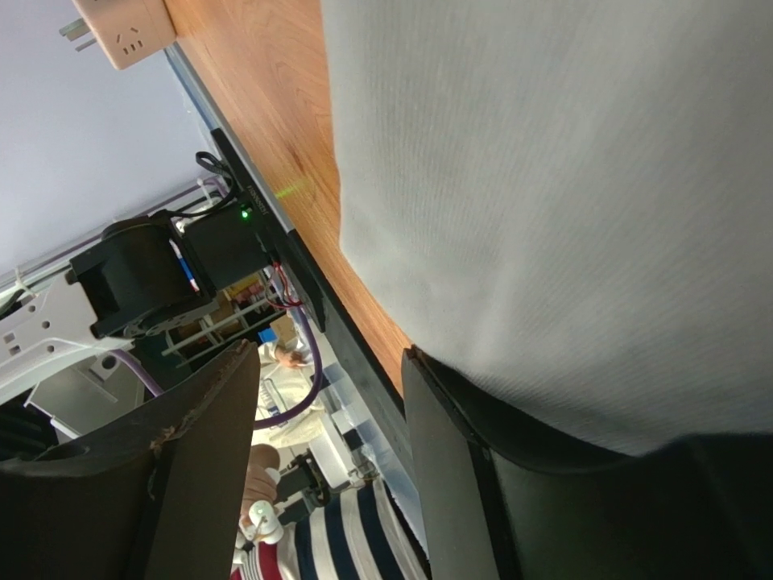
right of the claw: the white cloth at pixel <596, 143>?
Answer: yes
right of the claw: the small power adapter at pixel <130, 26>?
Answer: no
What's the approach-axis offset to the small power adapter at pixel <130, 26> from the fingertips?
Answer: 31.8 centimetres
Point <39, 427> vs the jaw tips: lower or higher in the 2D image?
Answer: lower
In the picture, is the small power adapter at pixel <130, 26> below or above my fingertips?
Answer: above
